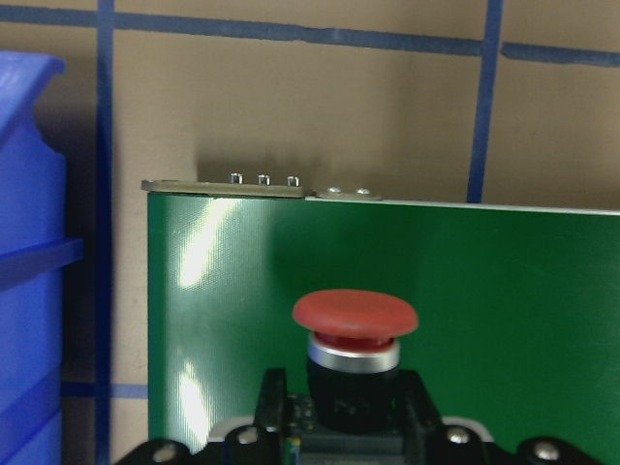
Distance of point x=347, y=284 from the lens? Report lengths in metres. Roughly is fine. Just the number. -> 0.23
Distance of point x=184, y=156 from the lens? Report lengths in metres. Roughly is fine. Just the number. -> 0.28
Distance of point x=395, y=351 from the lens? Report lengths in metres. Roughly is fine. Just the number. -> 0.13
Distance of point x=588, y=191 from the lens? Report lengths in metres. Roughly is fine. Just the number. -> 0.30
